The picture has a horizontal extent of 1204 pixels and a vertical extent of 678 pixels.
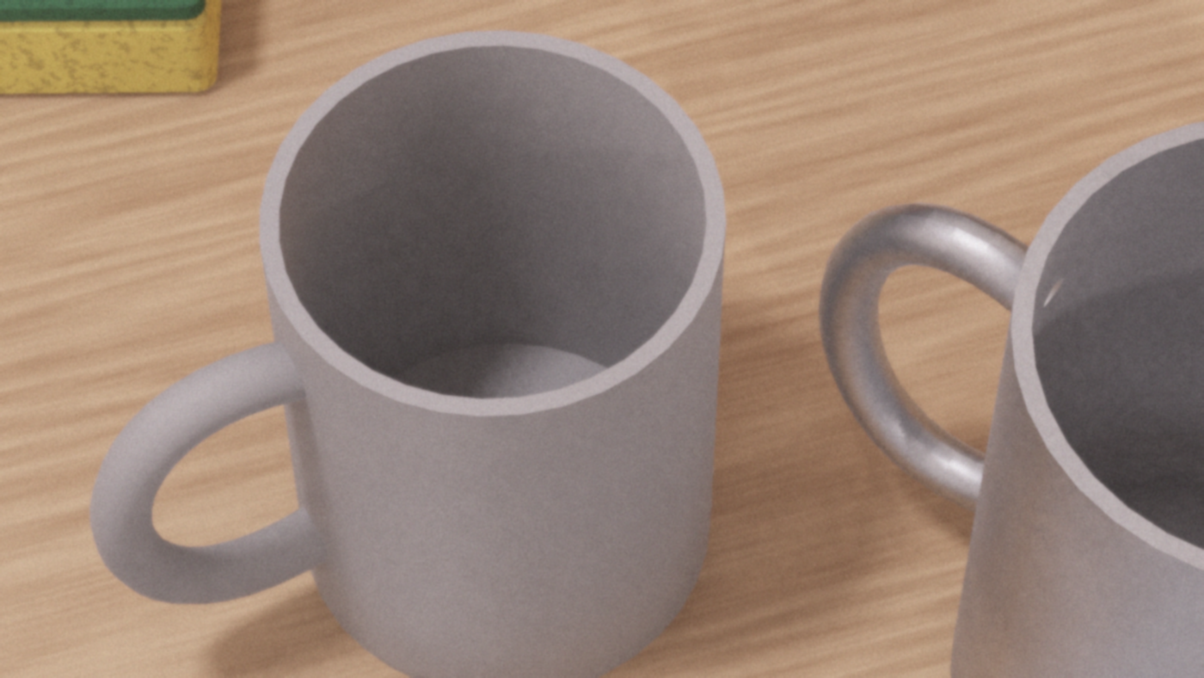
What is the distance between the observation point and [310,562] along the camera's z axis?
60.0cm

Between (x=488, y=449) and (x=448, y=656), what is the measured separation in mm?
71

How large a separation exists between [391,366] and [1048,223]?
0.15 meters

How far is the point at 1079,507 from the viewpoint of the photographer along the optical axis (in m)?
0.51

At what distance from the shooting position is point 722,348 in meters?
0.65

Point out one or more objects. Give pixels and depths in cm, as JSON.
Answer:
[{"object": "mug", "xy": [1105, 394], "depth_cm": 59.9}]

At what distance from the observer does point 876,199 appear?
2.193 feet

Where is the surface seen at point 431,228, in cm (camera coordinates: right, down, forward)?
(-2.9, -1.9, 61.0)

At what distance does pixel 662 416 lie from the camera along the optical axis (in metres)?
0.56

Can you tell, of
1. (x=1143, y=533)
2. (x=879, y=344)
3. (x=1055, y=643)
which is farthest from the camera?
(x=879, y=344)

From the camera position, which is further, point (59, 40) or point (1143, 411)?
point (59, 40)

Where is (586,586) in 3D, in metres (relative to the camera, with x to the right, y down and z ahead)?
(-0.002, 0.041, 0.585)

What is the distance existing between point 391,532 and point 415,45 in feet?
0.26

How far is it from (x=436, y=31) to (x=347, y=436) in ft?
0.51

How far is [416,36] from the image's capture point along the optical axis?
27.12 inches

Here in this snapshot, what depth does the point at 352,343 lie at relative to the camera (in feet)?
2.04

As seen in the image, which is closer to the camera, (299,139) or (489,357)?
(299,139)

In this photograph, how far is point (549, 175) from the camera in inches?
23.61
